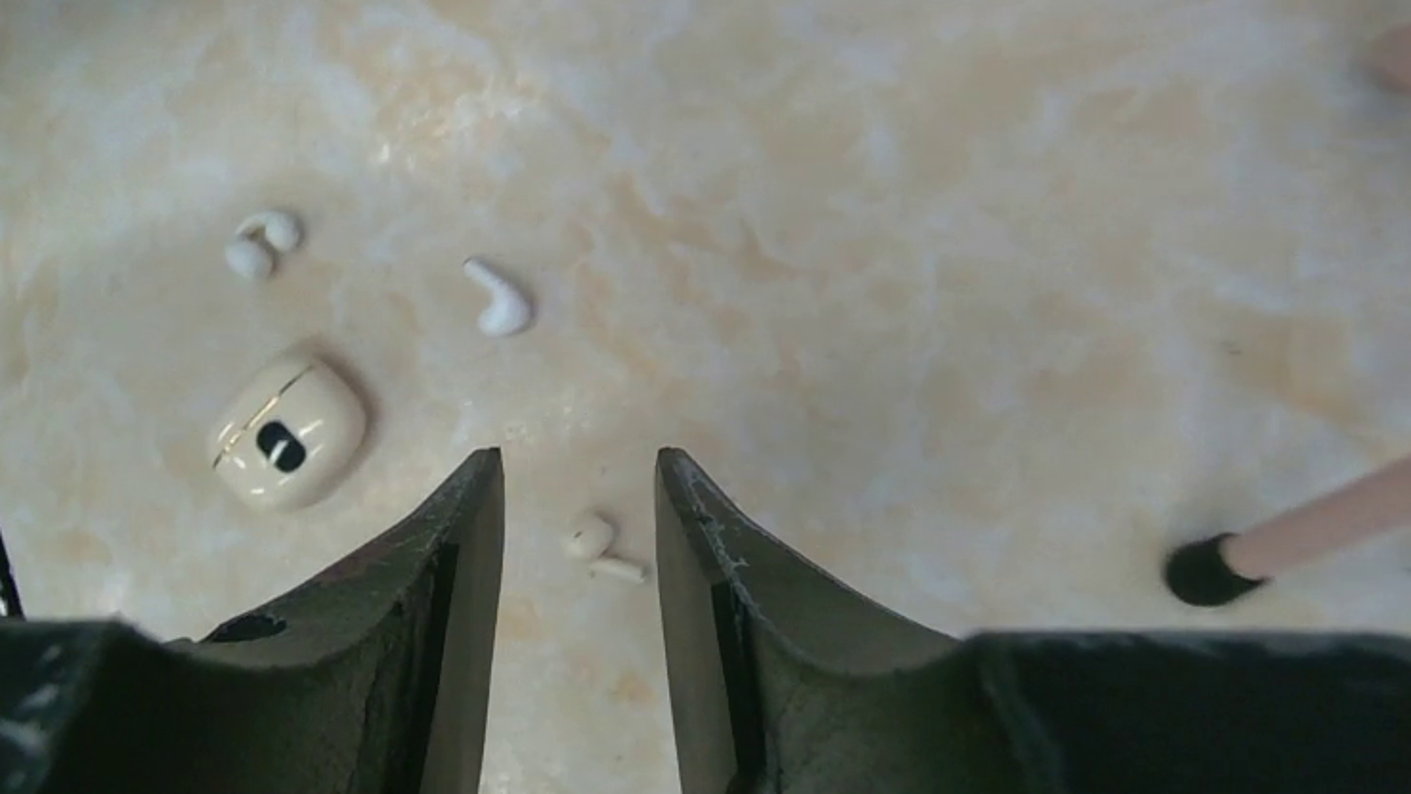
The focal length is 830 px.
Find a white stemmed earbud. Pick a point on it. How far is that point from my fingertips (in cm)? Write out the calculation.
Where the fingertips would meet: pixel (580, 468), depth ≈ 14.9 cm
White stemmed earbud: pixel (503, 320), depth ≈ 29.7 cm
Ahead = object depth - fingertip depth = 29.7 - 14.9 = 14.8 cm
Right of the fingertips ≈ -3.1 cm
Down from the fingertips ≈ -3.2 cm
Total distance = sqrt(ahead^2 + right^2 + down^2) = sqrt(14.8^2 + (-3.1)^2 + (-3.2)^2) = 15.5 cm
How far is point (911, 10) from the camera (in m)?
0.292
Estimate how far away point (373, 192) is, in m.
0.308
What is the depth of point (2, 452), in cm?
31.7
